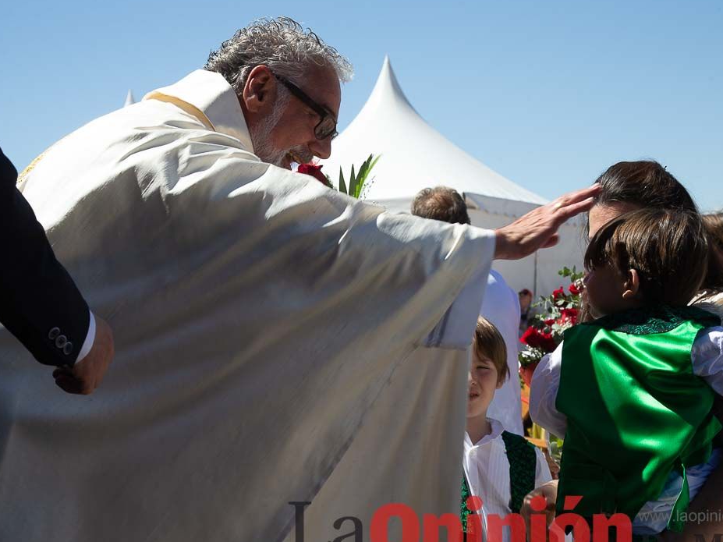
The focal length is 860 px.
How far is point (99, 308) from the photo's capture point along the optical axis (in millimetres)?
2008

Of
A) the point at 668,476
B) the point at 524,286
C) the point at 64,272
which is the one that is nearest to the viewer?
the point at 64,272

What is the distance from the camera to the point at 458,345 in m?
2.01

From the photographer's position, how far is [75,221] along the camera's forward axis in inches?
79.6

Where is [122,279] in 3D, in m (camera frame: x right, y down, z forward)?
(-0.56, 0.02, 2.03)

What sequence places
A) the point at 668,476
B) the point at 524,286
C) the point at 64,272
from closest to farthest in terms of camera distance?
the point at 64,272
the point at 668,476
the point at 524,286

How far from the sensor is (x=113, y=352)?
1.75 meters

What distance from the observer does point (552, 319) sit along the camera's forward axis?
379cm

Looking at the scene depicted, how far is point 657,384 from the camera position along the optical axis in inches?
77.3

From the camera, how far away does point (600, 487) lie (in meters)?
2.01

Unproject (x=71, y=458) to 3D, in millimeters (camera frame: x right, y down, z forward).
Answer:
(-667, 430, 1988)

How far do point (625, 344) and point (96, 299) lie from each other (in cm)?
125

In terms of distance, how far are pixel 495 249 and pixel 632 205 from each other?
0.68 m

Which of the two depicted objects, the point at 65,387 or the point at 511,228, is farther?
the point at 511,228

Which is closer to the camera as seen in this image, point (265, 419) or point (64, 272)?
point (64, 272)

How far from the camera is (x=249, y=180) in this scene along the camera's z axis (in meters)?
2.01

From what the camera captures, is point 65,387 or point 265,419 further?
point 265,419

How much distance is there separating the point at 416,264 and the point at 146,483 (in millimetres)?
805

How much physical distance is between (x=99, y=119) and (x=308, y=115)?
0.74 m

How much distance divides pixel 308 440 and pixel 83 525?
0.54m

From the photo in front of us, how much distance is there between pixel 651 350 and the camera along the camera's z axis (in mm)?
1992

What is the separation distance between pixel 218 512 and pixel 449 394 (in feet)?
2.01

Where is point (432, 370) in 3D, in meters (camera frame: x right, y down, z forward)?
(0.17, 0.24, 2.10)
